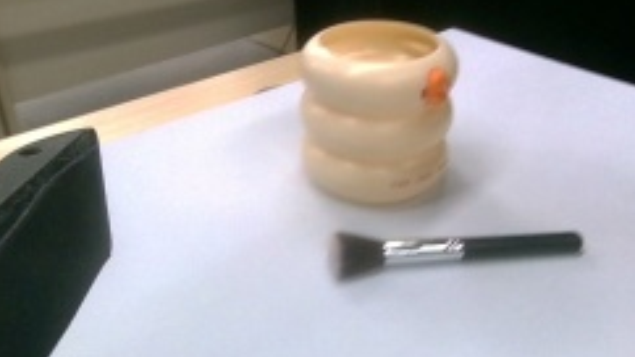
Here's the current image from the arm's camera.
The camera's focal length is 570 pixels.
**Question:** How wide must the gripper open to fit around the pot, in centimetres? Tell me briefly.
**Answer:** A gripper closing on the pot needs an opening of about 9.6 centimetres.

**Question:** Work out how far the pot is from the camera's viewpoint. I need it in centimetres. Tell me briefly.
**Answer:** The distance between the lens and the pot is 33.7 centimetres.

